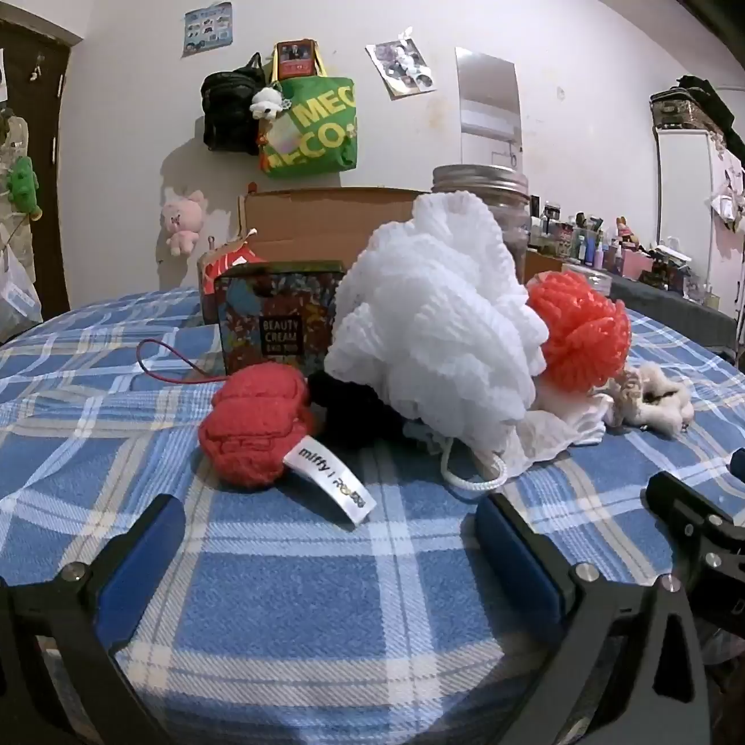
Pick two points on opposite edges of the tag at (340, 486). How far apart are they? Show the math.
Real span ~ 3.4 cm
Edges: (295, 446), (369, 511)
Span in pixels = sqrt((369 - 295)**2 + (511 - 446)**2) = 98 px
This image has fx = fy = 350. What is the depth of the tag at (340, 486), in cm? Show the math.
Depth = focal length * real span / span in pixels = 350 * 3.4 / 98 = 12.1 cm
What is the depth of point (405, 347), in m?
0.104
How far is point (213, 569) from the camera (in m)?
0.092
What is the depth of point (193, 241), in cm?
114.8
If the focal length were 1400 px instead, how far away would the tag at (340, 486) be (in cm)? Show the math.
Depth = focal length * real span / span in pixels = 1400 * 3.4 / 98 = 48.6 cm
